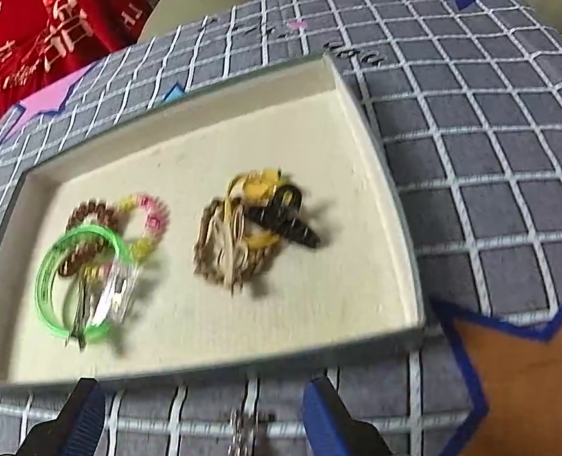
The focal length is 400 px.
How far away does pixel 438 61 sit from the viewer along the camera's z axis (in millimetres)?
288

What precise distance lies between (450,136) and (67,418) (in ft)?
0.824

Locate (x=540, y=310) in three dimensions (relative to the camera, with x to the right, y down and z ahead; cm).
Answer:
(13.0, 3.3, 16.3)

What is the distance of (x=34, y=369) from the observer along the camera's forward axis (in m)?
0.218

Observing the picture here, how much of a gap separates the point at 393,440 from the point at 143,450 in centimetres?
12.4

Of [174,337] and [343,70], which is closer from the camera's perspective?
[174,337]

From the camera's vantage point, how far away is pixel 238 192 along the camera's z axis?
0.247m

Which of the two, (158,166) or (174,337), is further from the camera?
(158,166)

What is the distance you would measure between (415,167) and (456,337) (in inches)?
4.14

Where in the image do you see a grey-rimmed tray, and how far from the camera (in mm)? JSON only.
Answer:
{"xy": [278, 356], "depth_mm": 153}

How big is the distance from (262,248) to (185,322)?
2.29 inches

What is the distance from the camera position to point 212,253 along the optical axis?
22.6 cm

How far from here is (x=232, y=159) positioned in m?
0.274

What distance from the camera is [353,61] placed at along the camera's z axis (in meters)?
0.309

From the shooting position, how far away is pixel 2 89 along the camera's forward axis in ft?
3.043

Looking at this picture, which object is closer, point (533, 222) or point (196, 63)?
point (533, 222)

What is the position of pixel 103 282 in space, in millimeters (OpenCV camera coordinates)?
(-112, 33, 234)

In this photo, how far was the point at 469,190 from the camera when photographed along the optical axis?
21.2 cm

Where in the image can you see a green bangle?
(48, 272)
